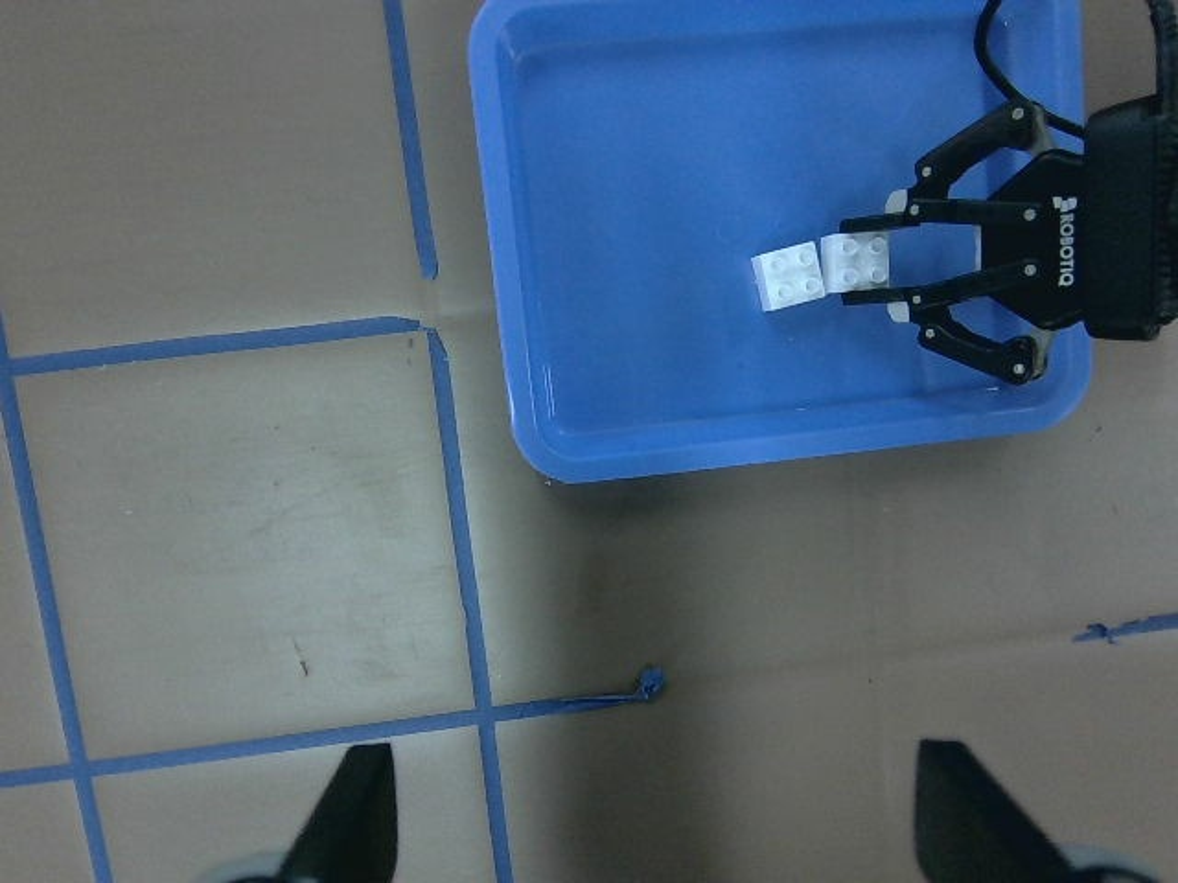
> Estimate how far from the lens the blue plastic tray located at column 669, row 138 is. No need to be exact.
49 centimeters
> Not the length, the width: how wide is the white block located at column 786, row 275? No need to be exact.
4 centimeters
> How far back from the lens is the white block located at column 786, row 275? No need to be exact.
48 centimeters
